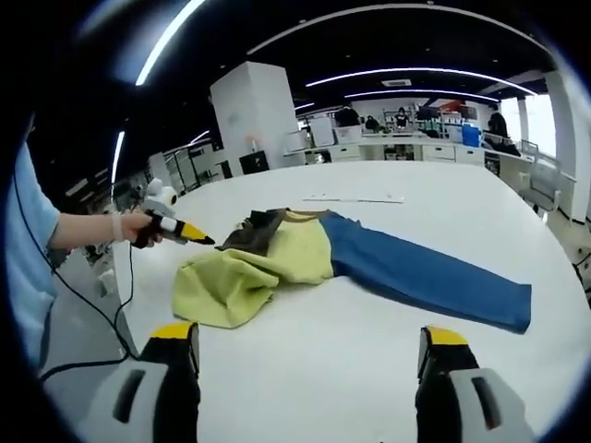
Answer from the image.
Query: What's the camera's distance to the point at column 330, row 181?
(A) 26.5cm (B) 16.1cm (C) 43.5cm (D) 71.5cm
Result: D
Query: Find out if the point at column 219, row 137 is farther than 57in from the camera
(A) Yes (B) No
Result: A
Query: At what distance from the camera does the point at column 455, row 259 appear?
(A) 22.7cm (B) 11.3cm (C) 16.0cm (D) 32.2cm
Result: A
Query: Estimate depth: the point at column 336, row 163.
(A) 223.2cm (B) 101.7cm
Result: B
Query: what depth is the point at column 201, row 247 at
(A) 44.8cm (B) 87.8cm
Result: A
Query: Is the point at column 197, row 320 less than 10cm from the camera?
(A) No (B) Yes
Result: A
